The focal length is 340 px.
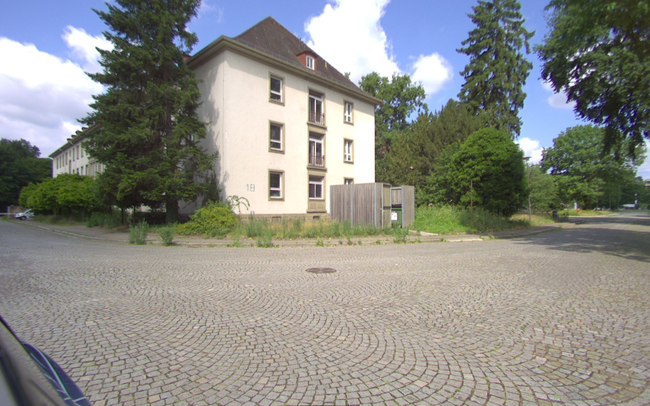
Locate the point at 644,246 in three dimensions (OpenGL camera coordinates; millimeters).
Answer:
(12643, -1693, -13148)

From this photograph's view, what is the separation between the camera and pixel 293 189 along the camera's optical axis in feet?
85.6

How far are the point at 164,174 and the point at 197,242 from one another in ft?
17.5

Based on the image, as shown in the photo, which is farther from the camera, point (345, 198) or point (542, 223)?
point (542, 223)

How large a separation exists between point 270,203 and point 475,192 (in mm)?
14483

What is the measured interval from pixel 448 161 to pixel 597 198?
58521 millimetres

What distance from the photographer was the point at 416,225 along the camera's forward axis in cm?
1954

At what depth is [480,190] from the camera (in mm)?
23681

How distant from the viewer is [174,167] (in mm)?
19526

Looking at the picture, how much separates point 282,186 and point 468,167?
13.4 metres

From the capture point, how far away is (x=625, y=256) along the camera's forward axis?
10266 mm

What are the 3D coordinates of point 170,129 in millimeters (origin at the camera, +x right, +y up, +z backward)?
(-9273, 4359, -20972)

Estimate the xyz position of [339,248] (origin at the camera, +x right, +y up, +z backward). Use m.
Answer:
(0.76, -1.78, -13.28)

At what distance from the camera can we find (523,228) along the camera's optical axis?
2289cm

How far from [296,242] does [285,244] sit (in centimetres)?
59

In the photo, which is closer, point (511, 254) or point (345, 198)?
point (511, 254)

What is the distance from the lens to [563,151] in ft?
219

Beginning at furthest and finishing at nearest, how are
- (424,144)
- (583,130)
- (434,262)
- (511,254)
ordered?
(583,130) → (424,144) → (511,254) → (434,262)

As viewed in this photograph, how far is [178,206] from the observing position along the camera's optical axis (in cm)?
2152

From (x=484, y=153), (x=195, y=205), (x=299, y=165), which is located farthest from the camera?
(x=299, y=165)

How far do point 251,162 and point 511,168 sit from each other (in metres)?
17.6

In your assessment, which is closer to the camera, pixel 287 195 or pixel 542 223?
pixel 287 195

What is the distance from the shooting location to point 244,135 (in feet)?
75.5
